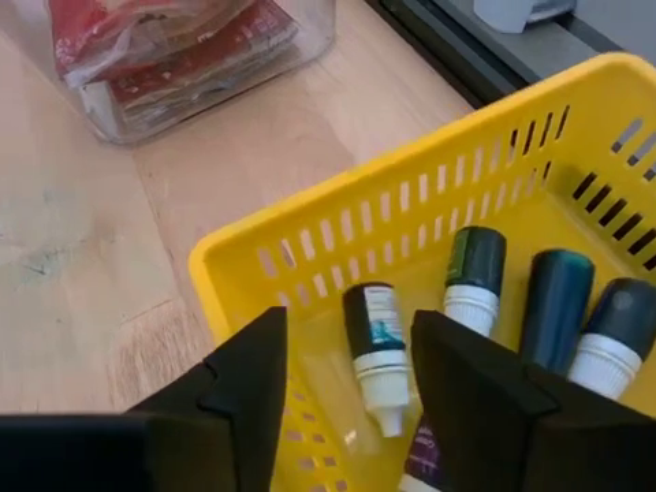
Judge whether the point at 120,99 lies more than 50 cm away from the camera. (Y/N)
Answer: N.
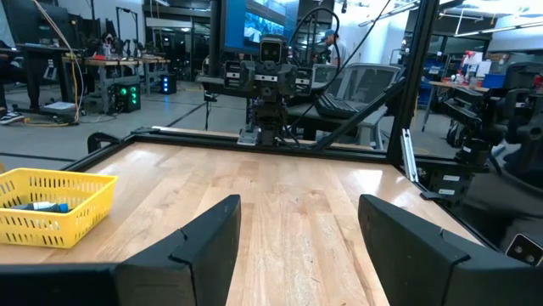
Judge whether the point at 272,231 lies more than 20 cm away from the camera. (Y/N)
Answer: Y.
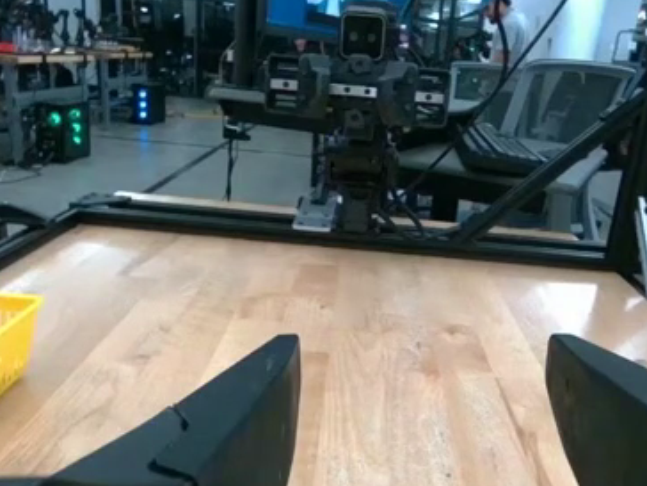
Judge whether the point at 599,77 lies more than 100 cm away from the camera. (Y/N)
Answer: Y.
